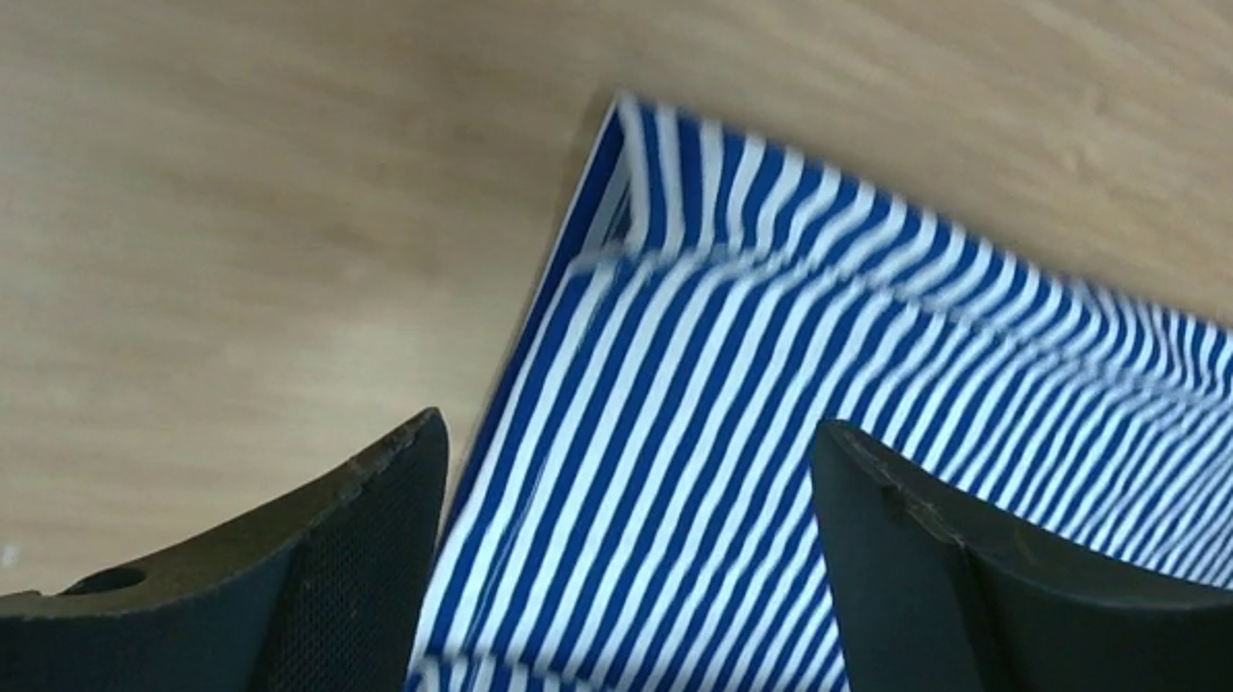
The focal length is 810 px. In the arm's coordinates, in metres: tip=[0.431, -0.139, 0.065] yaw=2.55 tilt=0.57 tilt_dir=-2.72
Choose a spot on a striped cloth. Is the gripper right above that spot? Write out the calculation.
Striped cloth: at (624, 659)
Going straight down, the gripper lands at: (570, 334)
Gap right in the picture ~ 0.012 m
Gap up in the picture ~ -0.108 m
Picture right, in the arm's axes = (cos(yaw), sin(yaw)) = (cos(2.55), sin(2.55)) = (-0.830, 0.558)
Picture up, in the arm's axes = (-sin(yaw), cos(yaw)) = (-0.558, -0.830)
Move = gap right * picture right + gap up * picture up = 0.012 * (-0.830, 0.558) + (-0.108) * (-0.558, -0.830) = (0.050, 0.096) m
Target = tip + move = (0.431, -0.139) + (0.050, 0.096) = (0.481, -0.043) m
Length of the move = sqrt(0.050**2 + 0.096**2) = 0.108 m
Lined up (within 0.02 m)? 0.108 >= 0.02, so no
